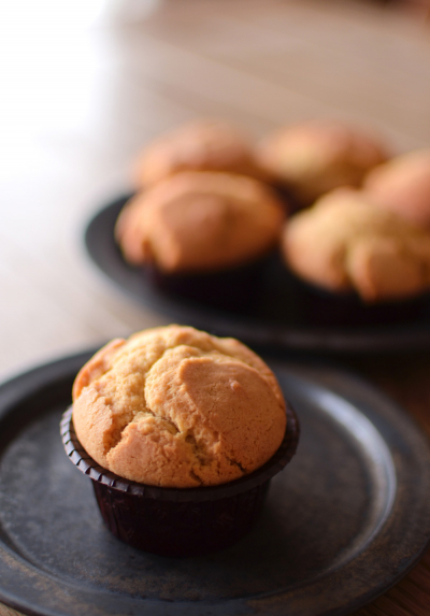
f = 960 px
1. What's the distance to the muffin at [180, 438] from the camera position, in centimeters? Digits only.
29.4
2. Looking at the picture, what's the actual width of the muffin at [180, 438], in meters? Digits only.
0.071
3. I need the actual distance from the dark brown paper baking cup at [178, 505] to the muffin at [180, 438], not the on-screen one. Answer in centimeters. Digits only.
2.0
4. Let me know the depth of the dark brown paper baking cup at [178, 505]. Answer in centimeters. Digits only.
29.2
